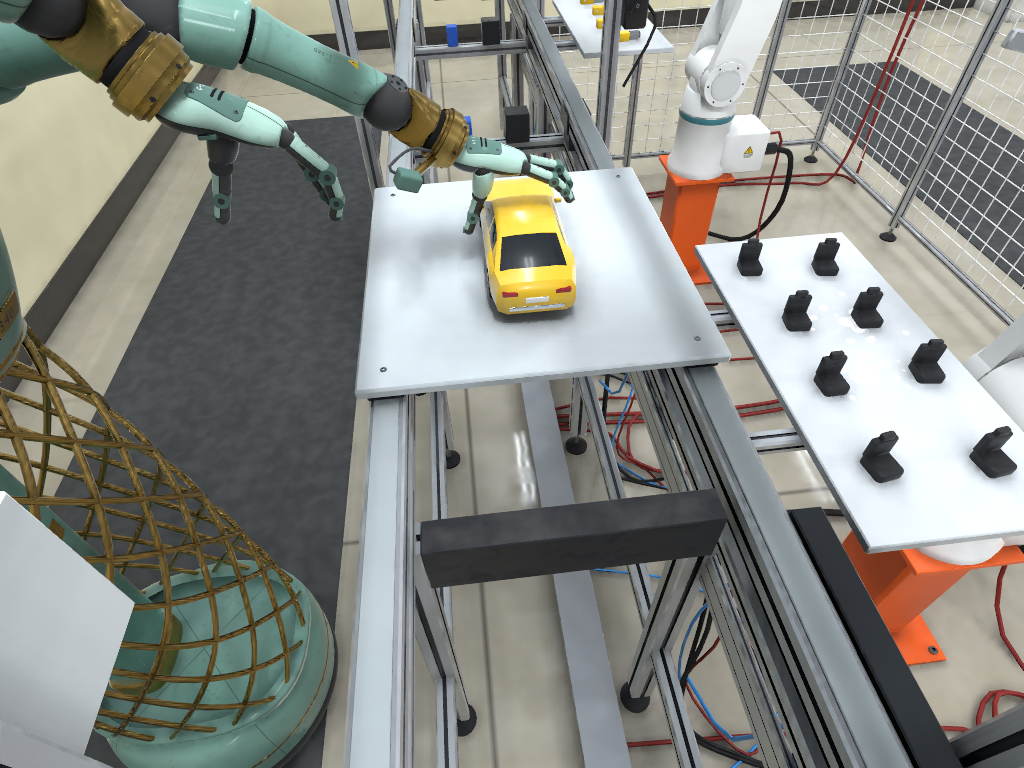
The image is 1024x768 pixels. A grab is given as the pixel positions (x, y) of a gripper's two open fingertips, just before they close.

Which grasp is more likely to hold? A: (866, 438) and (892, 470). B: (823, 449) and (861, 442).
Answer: A

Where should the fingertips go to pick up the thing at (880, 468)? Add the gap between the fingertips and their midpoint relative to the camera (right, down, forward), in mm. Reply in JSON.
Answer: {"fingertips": [[857, 463], [897, 452]], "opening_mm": 46, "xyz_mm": [354, 72, 573]}

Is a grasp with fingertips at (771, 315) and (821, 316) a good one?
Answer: Yes

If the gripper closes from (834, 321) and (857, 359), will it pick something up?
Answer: No

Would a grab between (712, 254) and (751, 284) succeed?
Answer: No

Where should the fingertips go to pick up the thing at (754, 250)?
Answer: [[725, 261], [772, 261]]

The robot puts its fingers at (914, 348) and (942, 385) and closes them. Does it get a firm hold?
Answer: Yes

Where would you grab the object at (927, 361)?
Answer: [[904, 363], [948, 367]]

